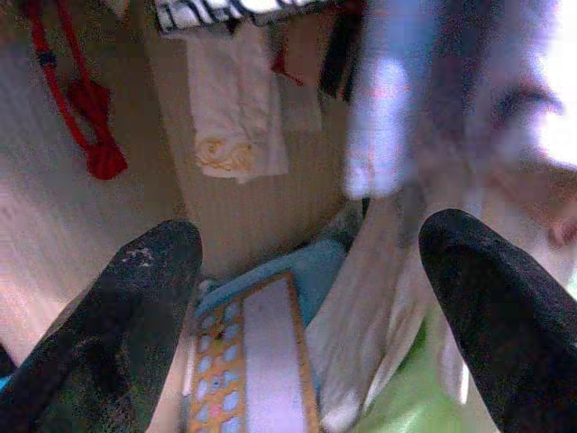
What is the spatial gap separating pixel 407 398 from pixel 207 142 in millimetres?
307

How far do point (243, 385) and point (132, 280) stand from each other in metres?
0.52

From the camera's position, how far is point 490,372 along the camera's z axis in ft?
0.24

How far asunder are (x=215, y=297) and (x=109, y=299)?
2.136ft

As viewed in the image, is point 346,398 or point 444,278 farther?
point 346,398

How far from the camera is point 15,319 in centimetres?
28.9

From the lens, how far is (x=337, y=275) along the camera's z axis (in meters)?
0.52

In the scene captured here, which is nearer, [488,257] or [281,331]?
[488,257]

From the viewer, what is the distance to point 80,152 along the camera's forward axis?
0.36 m

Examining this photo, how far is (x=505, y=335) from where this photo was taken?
0.07 meters

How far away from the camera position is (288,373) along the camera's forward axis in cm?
50.8

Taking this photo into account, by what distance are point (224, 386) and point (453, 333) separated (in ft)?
1.75

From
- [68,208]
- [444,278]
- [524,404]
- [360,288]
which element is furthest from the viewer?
[360,288]

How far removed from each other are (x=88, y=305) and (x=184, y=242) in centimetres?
2.9

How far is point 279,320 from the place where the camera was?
1.901ft

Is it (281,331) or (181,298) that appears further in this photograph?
(281,331)

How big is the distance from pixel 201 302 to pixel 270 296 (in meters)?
0.16

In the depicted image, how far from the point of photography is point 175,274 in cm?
7.9

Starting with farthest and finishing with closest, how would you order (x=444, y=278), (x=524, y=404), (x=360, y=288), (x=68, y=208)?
(x=360, y=288), (x=68, y=208), (x=444, y=278), (x=524, y=404)

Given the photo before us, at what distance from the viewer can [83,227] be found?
0.36 meters

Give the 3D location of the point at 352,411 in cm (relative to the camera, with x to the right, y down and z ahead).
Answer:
(6.8, 21.8, 40.7)

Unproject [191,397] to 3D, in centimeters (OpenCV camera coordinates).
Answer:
(-15.4, 28.1, 56.8)

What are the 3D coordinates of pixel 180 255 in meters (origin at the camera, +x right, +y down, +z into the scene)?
(-0.025, 0.009, 0.084)
